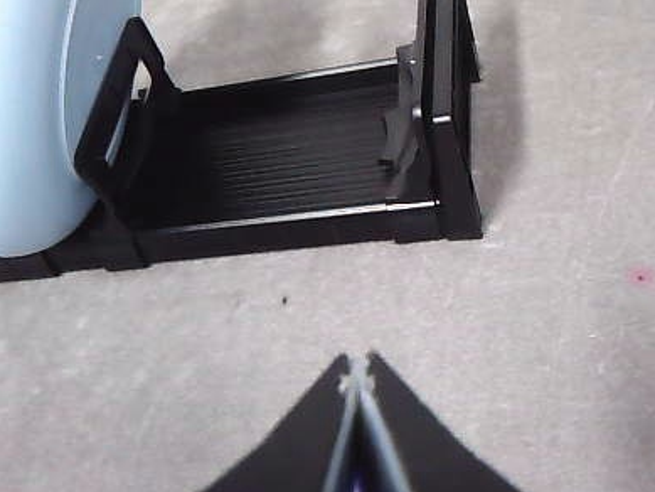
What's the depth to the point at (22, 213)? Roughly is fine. 32 cm
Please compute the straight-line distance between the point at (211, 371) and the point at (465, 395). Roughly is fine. 12 cm
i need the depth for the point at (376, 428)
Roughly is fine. 10 cm
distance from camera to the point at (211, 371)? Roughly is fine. 35 cm
